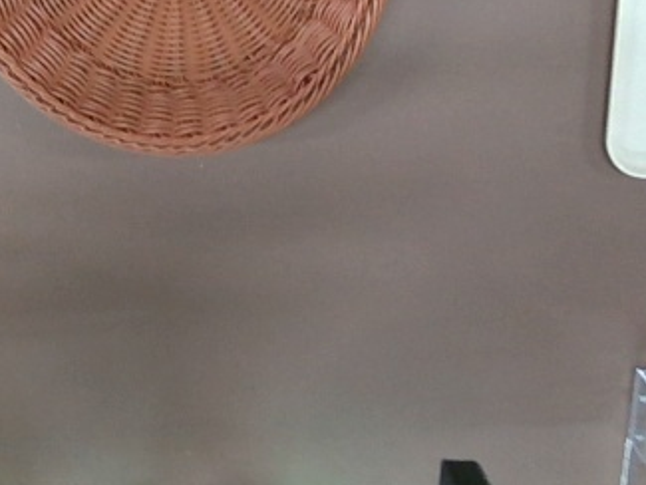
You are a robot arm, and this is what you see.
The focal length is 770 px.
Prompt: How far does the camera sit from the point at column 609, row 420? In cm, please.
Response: 70.7 centimeters.

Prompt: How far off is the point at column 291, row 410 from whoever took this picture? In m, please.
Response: 0.690 meters.

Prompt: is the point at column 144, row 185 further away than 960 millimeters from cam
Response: No.

